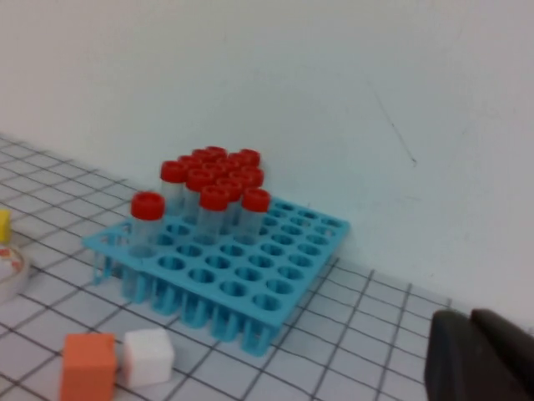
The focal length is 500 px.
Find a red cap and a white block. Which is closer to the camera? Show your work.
Red cap: at (147, 206), depth ≈ 44.9 cm
White block: at (148, 351), depth ≈ 39.6 cm
Compare the depths: 39.6 < 44.9
Closer: white block
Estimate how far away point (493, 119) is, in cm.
57.0
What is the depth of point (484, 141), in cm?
58.1
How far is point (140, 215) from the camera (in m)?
0.451
